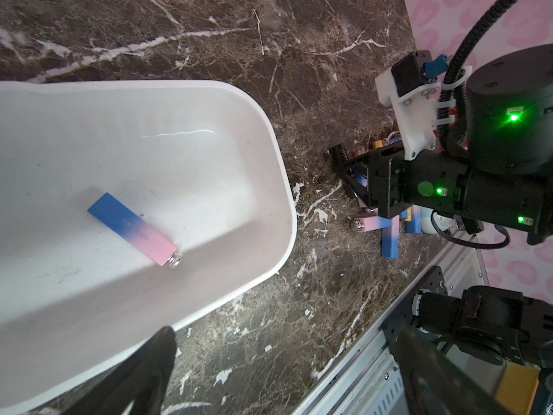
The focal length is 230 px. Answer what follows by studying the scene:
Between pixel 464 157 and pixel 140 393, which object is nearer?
pixel 140 393

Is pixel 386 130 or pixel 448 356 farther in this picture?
pixel 448 356

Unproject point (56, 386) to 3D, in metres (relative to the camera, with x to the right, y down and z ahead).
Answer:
(-0.122, 0.093, 0.134)

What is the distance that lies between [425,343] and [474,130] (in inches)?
6.02

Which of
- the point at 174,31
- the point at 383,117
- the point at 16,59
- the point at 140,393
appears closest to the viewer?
the point at 140,393

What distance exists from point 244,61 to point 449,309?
455 millimetres

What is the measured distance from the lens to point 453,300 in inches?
14.35

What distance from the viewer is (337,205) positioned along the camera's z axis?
1.134 feet

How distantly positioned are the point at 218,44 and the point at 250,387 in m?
0.365

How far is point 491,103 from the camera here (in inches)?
5.51

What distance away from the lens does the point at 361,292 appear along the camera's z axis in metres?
0.356

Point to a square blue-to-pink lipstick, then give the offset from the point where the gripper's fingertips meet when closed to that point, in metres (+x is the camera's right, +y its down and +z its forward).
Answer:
(132,224), offset (-0.122, -0.037, 0.101)

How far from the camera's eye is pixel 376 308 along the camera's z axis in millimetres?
369

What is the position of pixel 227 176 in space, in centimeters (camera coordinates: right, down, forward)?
(-5.4, -3.2, 25.9)

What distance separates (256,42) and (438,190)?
0.270 meters

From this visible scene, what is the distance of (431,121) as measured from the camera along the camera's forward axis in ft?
0.739

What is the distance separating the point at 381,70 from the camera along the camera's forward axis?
43.0 cm

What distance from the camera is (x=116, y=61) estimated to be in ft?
0.723
